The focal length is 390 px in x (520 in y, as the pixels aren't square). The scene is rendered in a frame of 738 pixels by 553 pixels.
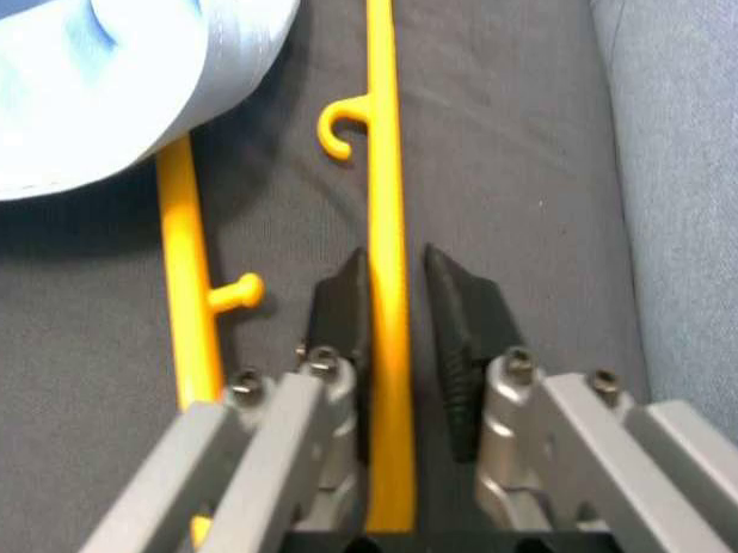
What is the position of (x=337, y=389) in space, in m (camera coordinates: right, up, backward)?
(-0.007, -0.019, -0.084)

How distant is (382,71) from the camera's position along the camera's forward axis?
0.164 m

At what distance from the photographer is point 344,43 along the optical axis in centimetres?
18.5

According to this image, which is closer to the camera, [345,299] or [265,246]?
[345,299]

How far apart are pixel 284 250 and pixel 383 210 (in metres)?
0.040

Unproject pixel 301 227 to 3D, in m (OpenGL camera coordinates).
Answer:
(-0.027, 0.015, -0.154)

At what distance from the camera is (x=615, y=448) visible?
6.3 cm

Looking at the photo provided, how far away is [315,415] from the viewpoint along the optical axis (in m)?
0.074

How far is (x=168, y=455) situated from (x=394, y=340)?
6.9cm

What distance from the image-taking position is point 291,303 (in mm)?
143

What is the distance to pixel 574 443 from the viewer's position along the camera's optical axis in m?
0.068

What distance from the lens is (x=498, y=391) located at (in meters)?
0.085

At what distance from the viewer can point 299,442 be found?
6.7 cm

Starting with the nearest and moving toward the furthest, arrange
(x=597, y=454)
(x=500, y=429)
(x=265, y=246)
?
(x=597, y=454)
(x=500, y=429)
(x=265, y=246)

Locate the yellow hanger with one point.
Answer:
(388, 172)

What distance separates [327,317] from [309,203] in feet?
0.211

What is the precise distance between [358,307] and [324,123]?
81 mm
